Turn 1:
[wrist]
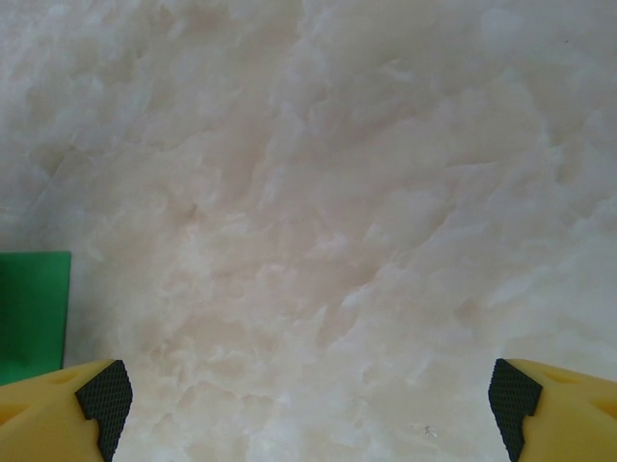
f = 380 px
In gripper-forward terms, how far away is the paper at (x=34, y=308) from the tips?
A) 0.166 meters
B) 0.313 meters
A
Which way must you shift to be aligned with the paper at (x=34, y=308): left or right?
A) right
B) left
B
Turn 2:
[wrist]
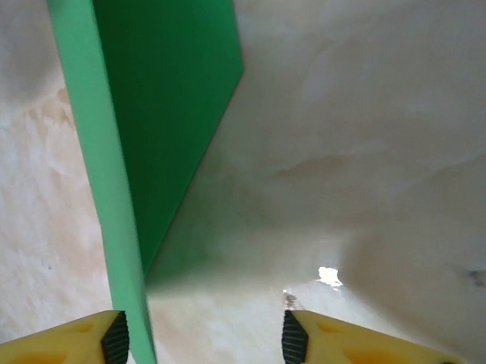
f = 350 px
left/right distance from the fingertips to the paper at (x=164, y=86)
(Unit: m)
Left: 0.014 meters.
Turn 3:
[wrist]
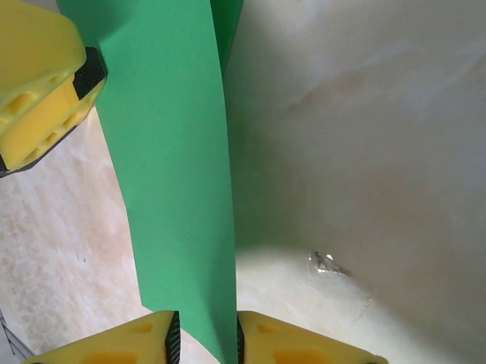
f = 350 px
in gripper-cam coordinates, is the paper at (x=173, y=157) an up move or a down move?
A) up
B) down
A
